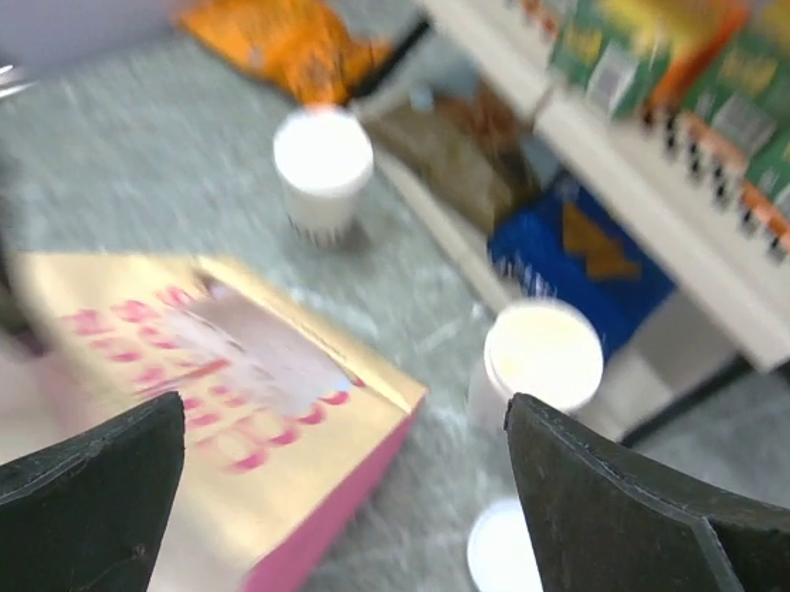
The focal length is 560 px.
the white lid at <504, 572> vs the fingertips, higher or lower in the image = Lower.
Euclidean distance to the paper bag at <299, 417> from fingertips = 7.2 inches.
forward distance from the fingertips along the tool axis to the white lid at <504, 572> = 2.6 inches.
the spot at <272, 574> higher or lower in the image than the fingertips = Lower.
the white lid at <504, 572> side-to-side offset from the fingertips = Right 4.8 inches.
